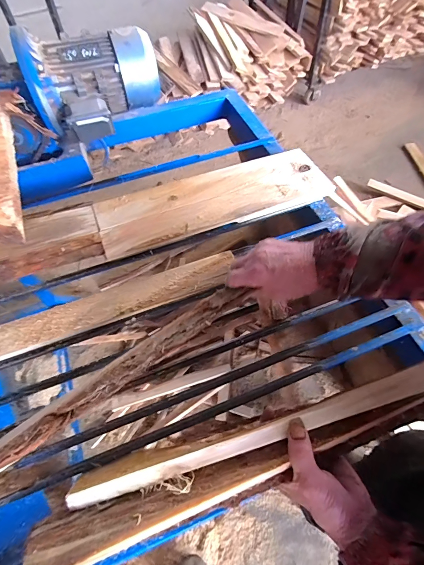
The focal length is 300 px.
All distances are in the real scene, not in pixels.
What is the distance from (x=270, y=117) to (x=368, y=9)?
29.03 inches

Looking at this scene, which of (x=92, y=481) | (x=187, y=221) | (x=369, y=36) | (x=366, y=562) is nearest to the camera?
(x=366, y=562)

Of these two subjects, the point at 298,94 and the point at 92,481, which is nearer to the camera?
the point at 92,481

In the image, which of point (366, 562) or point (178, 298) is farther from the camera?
point (178, 298)

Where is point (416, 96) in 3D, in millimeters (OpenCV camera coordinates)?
(1459, -1331, 2144)

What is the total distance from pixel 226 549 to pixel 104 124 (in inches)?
50.94

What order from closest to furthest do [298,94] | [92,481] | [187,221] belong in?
1. [92,481]
2. [187,221]
3. [298,94]

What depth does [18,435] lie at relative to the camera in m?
0.38

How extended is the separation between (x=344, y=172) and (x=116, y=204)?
1.74 m

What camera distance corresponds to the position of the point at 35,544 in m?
0.34

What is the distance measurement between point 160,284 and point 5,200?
0.24 meters

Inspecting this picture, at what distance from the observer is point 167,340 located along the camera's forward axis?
0.39m

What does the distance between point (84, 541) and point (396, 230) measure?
0.47 metres

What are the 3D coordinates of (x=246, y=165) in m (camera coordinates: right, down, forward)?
(0.075, -0.253, 0.646)

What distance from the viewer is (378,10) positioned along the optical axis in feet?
5.04

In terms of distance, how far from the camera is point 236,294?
40.3cm

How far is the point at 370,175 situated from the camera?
6.101ft

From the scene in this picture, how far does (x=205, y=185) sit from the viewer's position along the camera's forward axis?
0.62 m

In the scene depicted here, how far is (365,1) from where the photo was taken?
57.93 inches

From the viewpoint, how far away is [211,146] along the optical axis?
196.1 centimetres

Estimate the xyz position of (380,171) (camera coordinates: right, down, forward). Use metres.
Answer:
(1.037, -0.683, 1.855)

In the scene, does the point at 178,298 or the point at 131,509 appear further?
the point at 178,298

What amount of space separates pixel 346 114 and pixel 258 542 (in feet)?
7.69
